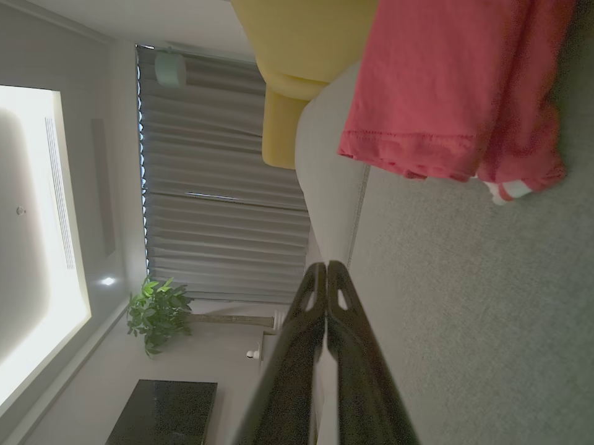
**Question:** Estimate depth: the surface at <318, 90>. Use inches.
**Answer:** about 64.8 inches

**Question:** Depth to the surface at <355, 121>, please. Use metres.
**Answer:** about 0.219 metres

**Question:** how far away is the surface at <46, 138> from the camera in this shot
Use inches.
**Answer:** about 107.3 inches

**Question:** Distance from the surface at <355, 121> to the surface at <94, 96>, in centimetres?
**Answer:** about 381.3 centimetres

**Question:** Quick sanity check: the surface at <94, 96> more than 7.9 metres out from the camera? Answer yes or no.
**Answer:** no

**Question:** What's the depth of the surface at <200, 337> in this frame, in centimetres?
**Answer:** about 350.7 centimetres

